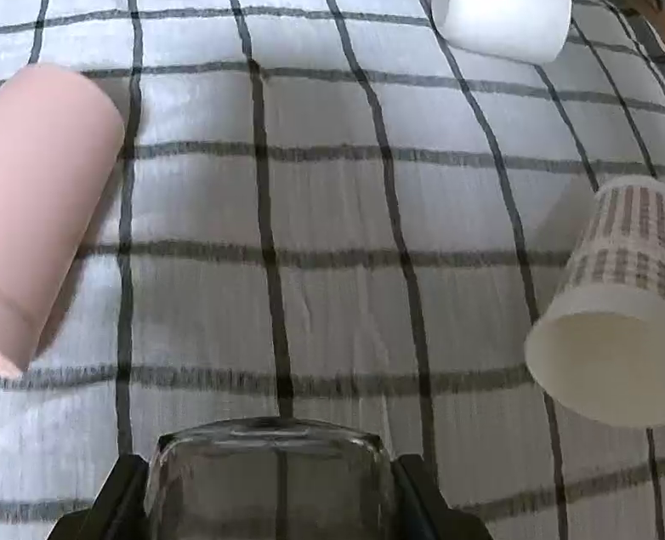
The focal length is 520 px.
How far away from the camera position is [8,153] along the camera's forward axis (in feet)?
0.49

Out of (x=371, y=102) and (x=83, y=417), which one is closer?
(x=83, y=417)

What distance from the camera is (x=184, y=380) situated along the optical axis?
18.4cm

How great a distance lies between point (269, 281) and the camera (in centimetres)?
20.6

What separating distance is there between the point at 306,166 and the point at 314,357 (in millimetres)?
87

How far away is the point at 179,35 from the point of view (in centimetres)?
25.5

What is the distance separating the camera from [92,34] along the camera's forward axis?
9.77 inches

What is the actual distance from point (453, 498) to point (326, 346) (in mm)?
77

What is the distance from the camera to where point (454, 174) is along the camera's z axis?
24.3cm

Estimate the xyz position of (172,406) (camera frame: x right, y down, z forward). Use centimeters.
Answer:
(-5.8, 5.0, 18.0)

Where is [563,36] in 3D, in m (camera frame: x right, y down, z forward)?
(0.127, -0.128, 0.245)

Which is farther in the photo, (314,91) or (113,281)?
(314,91)

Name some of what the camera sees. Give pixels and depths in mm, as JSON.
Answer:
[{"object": "checked cloth", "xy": [360, 196], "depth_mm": 228}, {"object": "grey-checked cloth", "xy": [276, 165], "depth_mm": 228}]

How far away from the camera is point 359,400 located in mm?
192

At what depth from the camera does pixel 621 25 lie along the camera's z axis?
0.34 meters

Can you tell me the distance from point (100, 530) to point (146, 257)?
140mm

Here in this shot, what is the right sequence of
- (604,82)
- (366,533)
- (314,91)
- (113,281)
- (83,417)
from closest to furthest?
(366,533)
(83,417)
(113,281)
(314,91)
(604,82)

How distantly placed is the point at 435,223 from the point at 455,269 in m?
0.02
